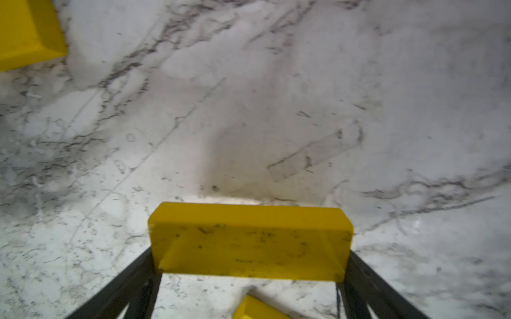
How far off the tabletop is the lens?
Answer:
Roughly 111 millimetres
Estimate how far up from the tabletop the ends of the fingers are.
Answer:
Roughly 30 millimetres
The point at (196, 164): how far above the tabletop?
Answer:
Roughly 0 millimetres
